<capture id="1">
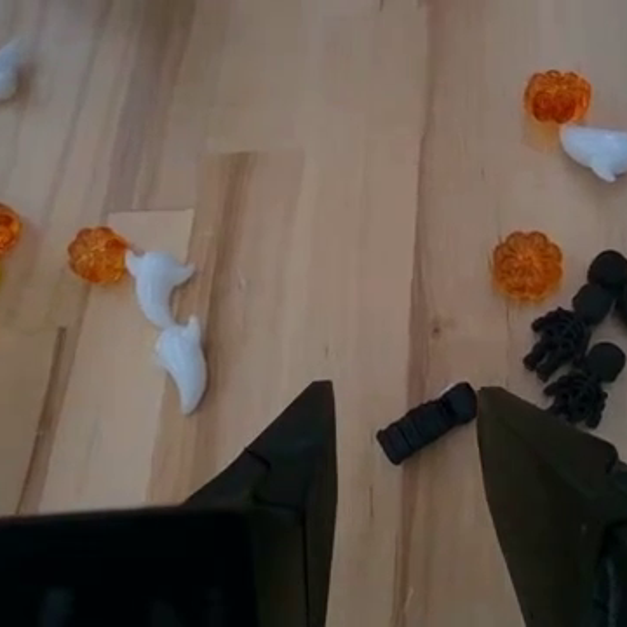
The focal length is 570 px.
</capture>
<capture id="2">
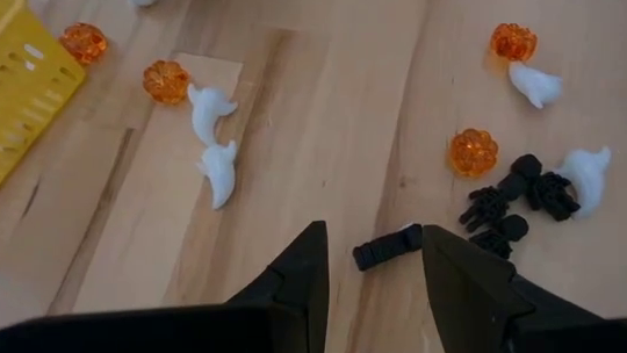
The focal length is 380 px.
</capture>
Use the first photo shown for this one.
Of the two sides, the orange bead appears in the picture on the right.
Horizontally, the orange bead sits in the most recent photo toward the right.
